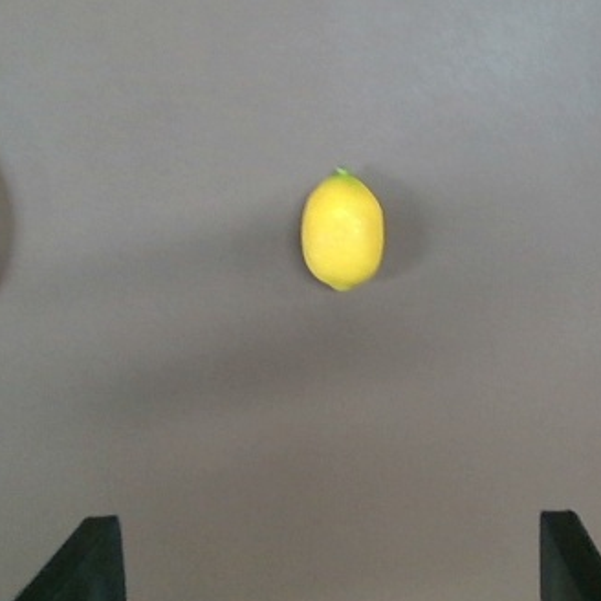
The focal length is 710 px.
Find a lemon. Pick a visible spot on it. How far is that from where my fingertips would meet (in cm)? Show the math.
Where the fingertips would meet: pixel (333, 523), depth ≈ 16.4 cm
Lemon: pixel (341, 215), depth ≈ 51.2 cm
Ahead = object depth - fingertip depth = 51.2 - 16.4 = 34.8 cm
Right of the fingertips ≈ -1.7 cm
Down from the fingertips ≈ -9.5 cm
Distance = √(ahead² + right² + down²) = √(34.8² + (-1.7)² + (-9.5)²) = 36.1 cm
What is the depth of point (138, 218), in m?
0.580
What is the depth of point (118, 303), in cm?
59.5
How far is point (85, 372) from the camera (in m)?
0.608
